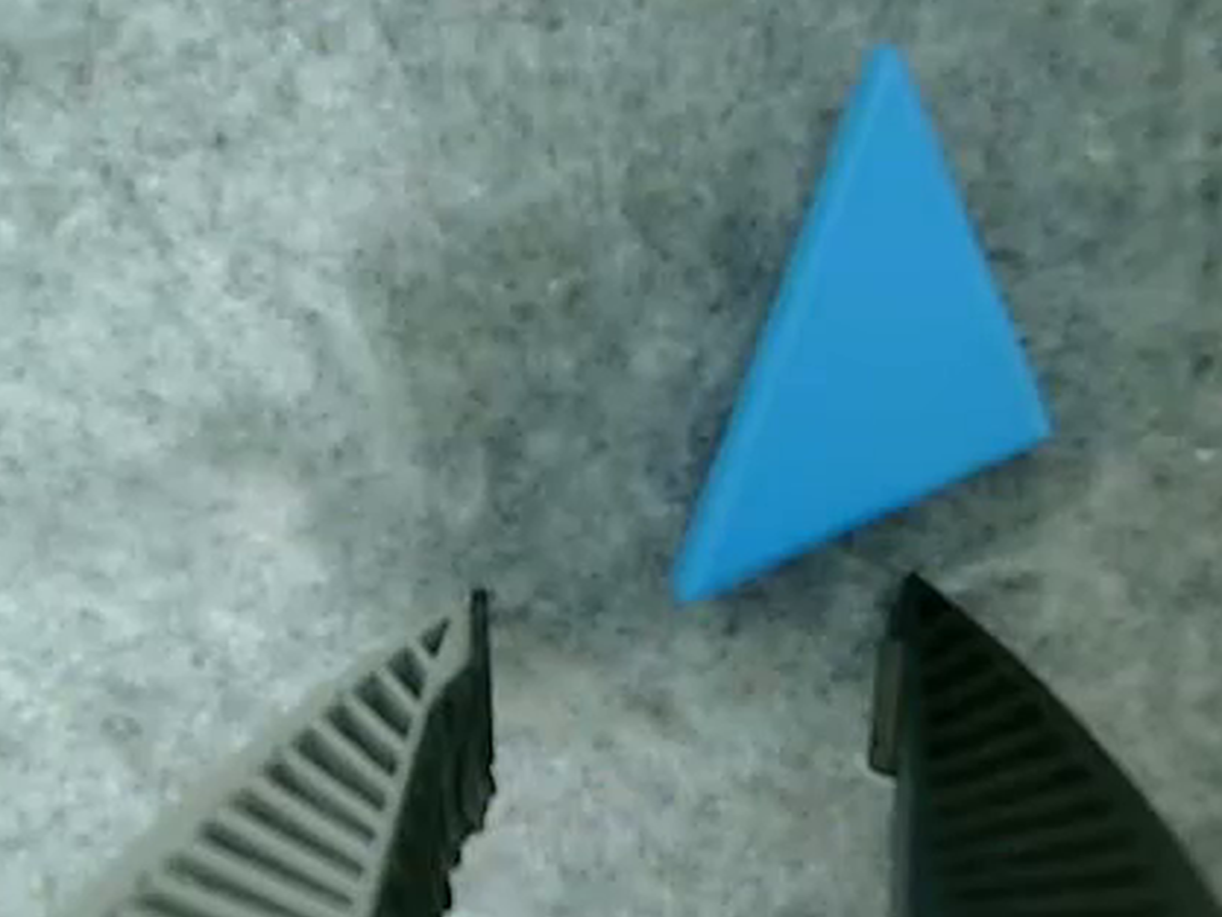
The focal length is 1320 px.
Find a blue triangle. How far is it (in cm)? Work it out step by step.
Pixel: (889, 385)
Edge pixels: (768, 317), (1047, 423)
Span in pixels = sqrt((1047 - 768)**2 + (423 - 317)**2) = 298 px
True span ~ 2.4 cm
Depth = focal length * true span / span in pixels = 1320 * 2.4 / 298 = 10.6 cm
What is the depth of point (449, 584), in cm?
12.0
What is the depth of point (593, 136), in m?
0.110
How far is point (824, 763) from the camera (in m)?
0.127
